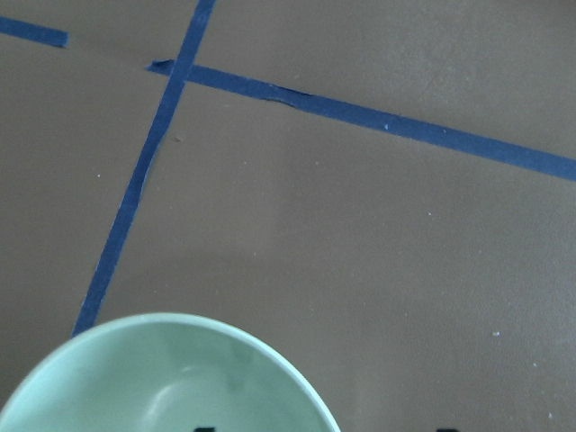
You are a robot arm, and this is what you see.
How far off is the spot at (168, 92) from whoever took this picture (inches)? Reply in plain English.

It's roughly 8.7 inches from the lens.

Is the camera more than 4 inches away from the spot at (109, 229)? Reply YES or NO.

YES.

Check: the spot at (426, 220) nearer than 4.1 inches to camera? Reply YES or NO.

NO.

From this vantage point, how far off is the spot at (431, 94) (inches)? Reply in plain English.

Depth: 8.1 inches.

